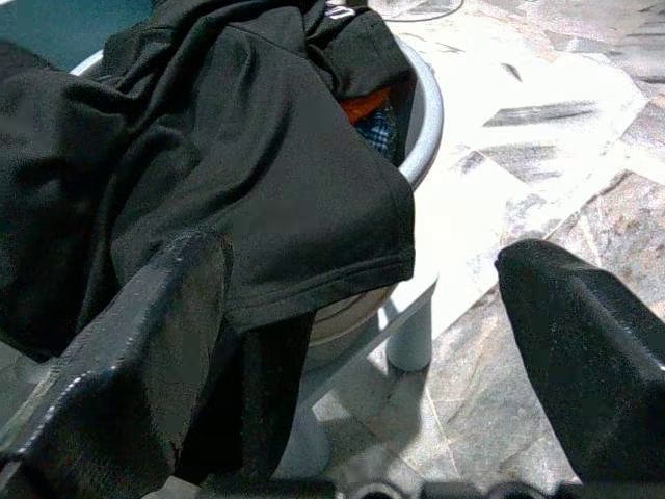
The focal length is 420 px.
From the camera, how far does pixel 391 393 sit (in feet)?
2.373

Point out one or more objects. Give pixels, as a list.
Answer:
- basin [416, 115]

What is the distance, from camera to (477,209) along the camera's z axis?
0.949 m

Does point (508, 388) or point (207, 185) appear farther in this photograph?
point (508, 388)

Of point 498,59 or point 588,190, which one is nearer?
point 588,190

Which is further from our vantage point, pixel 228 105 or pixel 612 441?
pixel 228 105

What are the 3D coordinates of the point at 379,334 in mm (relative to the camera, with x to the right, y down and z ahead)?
(57, 110, 525)

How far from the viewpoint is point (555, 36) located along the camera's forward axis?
53.29 inches

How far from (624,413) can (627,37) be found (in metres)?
1.710

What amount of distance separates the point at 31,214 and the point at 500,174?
0.988 metres

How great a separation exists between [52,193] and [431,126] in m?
0.236

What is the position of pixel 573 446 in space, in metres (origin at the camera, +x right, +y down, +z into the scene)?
(0.043, 0.036, 0.075)

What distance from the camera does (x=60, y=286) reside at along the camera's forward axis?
226 mm

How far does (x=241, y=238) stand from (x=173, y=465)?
168 mm

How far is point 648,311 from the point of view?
2.62 inches

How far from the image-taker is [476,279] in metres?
0.845

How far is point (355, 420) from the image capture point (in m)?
0.700

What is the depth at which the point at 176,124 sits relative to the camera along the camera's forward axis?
284 mm
